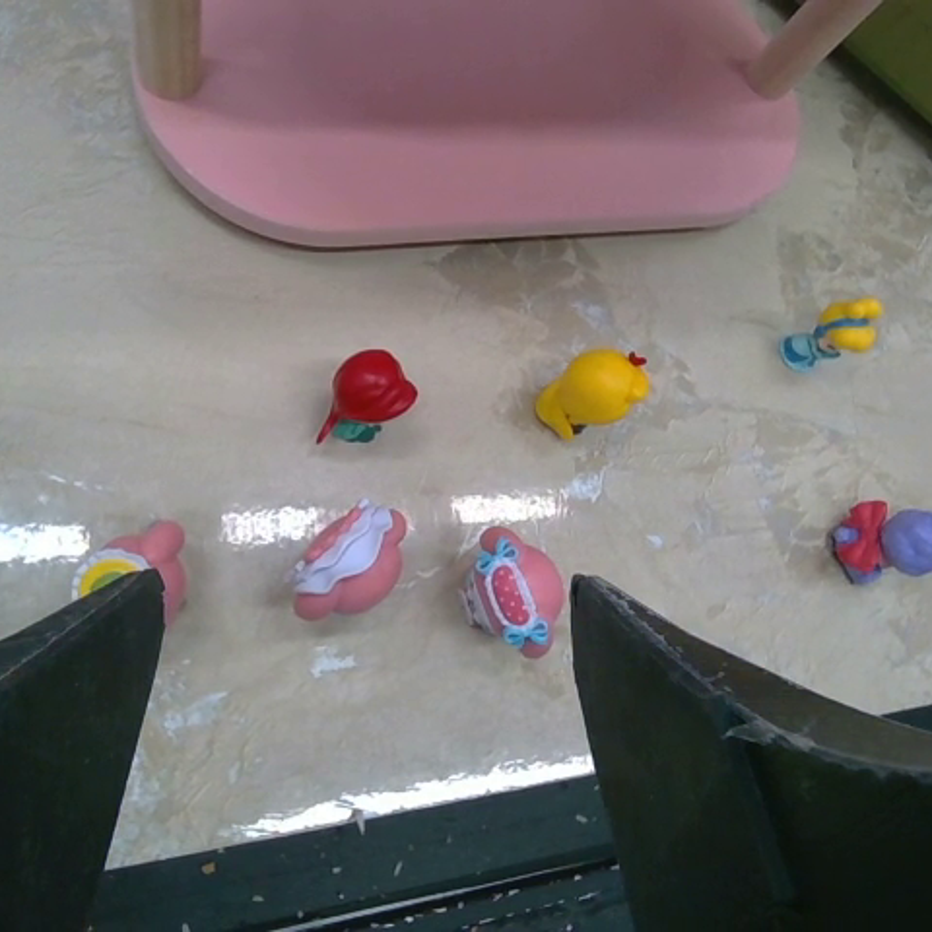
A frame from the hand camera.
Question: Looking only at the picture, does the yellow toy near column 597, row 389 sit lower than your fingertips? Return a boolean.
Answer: false

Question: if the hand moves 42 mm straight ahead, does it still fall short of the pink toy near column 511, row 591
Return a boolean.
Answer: true

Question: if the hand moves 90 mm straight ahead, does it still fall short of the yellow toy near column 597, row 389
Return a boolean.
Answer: true

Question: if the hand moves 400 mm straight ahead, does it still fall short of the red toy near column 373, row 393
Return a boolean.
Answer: false

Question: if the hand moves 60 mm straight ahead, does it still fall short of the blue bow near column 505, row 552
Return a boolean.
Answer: true

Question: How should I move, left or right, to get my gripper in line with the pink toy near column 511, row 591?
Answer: right

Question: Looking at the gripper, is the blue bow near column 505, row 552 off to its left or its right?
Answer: right

